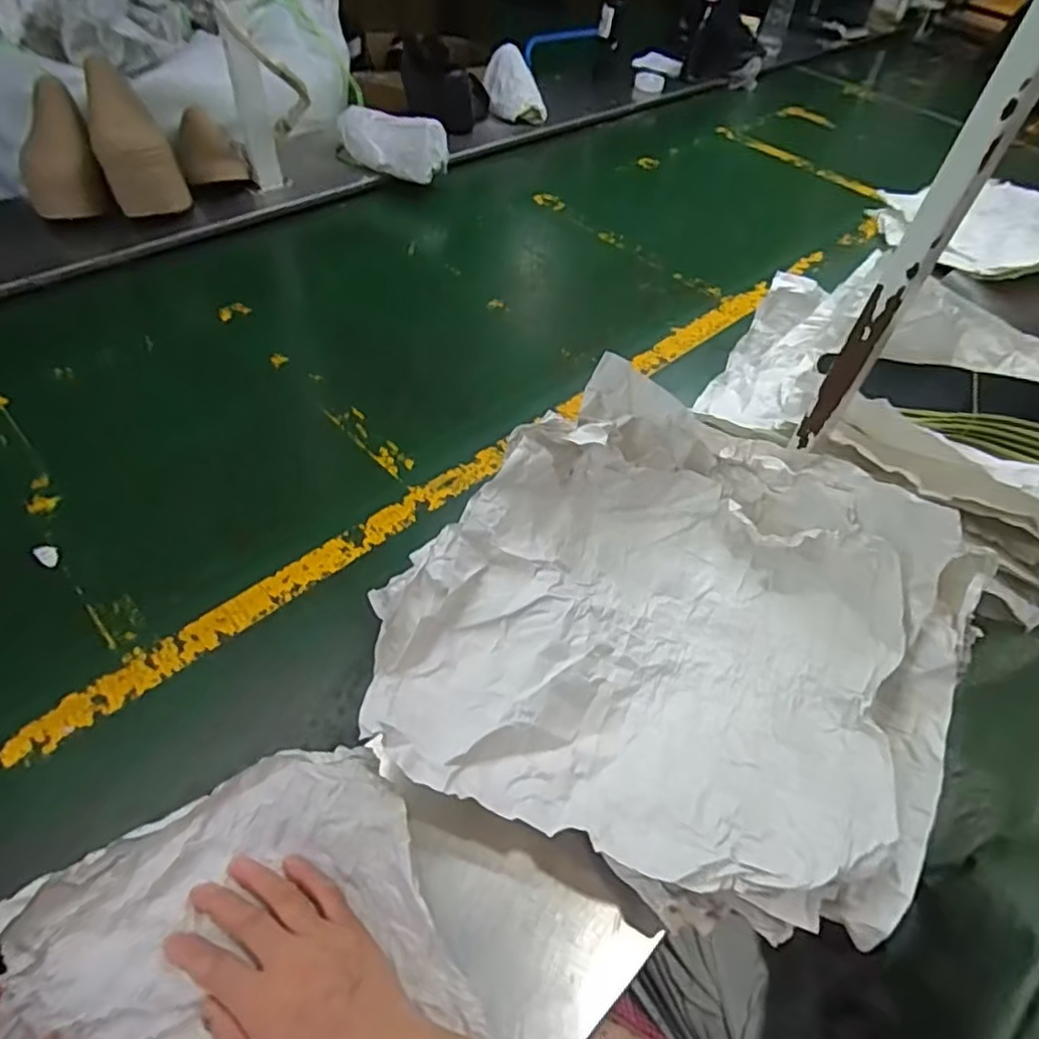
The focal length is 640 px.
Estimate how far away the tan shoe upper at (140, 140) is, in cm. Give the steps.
Opposite edges: (91, 57), (162, 215)
True span across the line of sight ≈ 24.8 cm
Apparent span = sqrt((162 - 91)^2 + (215 - 57)^2) = 173 px
Depth = focal length * true span / apparent span = 640 * 24.8 / 173 = 91.7 cm
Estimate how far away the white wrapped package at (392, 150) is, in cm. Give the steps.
Opposite edges: (339, 137), (448, 155)
True span across the line of sight ≈ 18.7 cm
Apparent span = sqrt((448 - 339)^2 + (155 - 137)^2) = 110 px
Depth = focal length * true span / apparent span = 640 * 18.7 / 110 = 108.8 cm
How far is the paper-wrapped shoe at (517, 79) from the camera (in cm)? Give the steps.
Opposite edges: (505, 43), (536, 125)
True span across the line of sight ≈ 18.2 cm
Apparent span = sqrt((536 - 505)^2 + (125 - 43)^2) = 88 px
Depth = focal length * true span / apparent span = 640 * 18.2 / 88 = 132.4 cm
